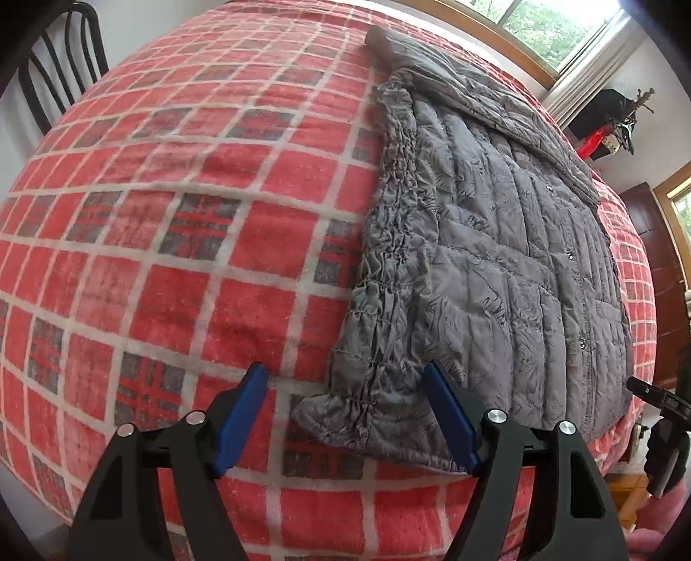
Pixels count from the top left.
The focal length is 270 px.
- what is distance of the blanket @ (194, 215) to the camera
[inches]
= 5
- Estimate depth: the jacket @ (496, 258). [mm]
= 159
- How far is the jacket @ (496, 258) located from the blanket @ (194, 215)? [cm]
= 20
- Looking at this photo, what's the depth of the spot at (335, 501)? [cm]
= 11
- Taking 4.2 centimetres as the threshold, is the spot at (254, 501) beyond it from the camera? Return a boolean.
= true
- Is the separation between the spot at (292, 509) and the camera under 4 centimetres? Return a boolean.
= false
